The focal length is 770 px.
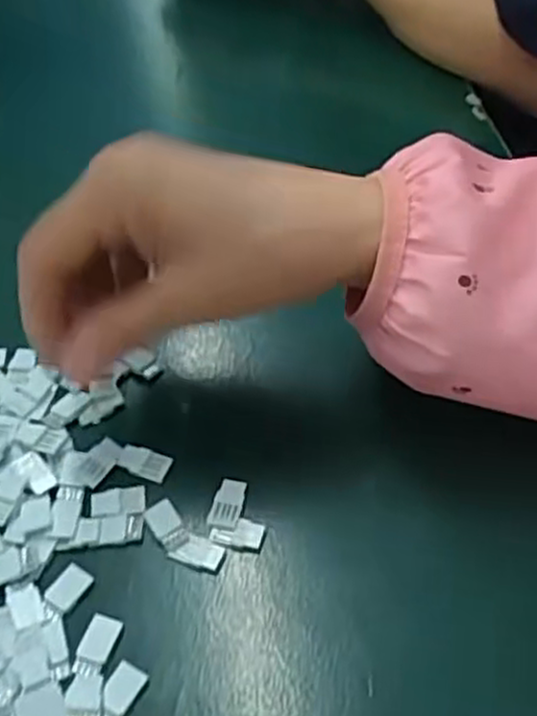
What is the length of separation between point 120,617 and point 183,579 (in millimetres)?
26

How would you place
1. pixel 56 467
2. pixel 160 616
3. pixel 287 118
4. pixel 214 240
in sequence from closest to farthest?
1. pixel 214 240
2. pixel 160 616
3. pixel 56 467
4. pixel 287 118

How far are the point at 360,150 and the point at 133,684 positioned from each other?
39.8 centimetres

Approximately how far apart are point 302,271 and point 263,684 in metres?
0.144

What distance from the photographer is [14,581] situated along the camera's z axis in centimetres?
29.1

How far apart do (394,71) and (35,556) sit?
1.243 ft

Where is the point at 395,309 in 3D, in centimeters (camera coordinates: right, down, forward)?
(4.5, -1.7, 26.6)

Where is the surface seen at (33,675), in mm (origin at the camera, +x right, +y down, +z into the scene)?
(-80, 109, 268)

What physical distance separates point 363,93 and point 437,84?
5.4 centimetres

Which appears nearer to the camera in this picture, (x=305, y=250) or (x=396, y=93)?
(x=305, y=250)

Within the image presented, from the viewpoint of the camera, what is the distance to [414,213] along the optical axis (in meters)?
0.262

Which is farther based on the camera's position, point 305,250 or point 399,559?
point 399,559

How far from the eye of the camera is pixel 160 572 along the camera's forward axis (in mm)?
293

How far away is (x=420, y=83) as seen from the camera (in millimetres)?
500

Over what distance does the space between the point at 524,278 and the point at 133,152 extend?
140mm

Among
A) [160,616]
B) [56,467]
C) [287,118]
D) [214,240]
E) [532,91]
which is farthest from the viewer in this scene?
[287,118]

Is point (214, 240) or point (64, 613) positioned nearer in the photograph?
point (214, 240)

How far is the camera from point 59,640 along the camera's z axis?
0.912 ft

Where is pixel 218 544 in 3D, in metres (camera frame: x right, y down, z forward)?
(-0.019, 0.072, 0.298)

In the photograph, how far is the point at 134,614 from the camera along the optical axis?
0.283 m

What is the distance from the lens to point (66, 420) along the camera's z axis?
13.26 inches

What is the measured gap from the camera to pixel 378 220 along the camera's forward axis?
0.266 m

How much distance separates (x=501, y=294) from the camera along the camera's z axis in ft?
0.830
